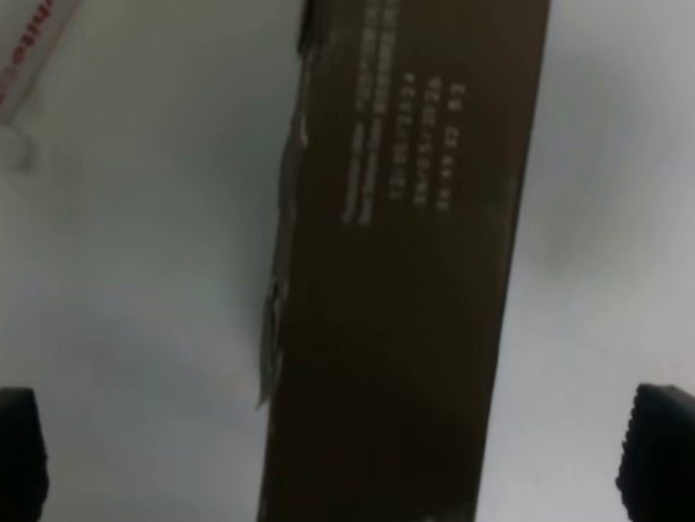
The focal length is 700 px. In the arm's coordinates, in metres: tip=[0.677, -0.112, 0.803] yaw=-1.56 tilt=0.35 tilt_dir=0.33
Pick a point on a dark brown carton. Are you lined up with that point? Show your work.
Dark brown carton: at (418, 283)
Spot straight below the gripper: (342, 435)
Offset right in the picture ≈ 0.011 m
Offset up in the picture ≈ 0.029 m
Picture right, in the arm's axes = (cos(yaw), sin(yaw)) = (cos(-1.56), sin(-1.56)) = (0.011, -1.000)
Picture up, in the arm's axes = (-sin(yaw), cos(yaw)) = (1.000, 0.011)
Move = offset right × picture right + offset up × picture up = 0.011 × (0.011, -1.000) + 0.029 × (1.000, 0.011) = (0.029, -0.011) m
New position = tip + move = (0.677, -0.112) + (0.029, -0.011) = (0.706, -0.123) m
Length of the move = √(0.029² + (-0.011)²) = 0.031 m
Lined up (within 0.02 m)? 0.031 ≥ 0.02, so no
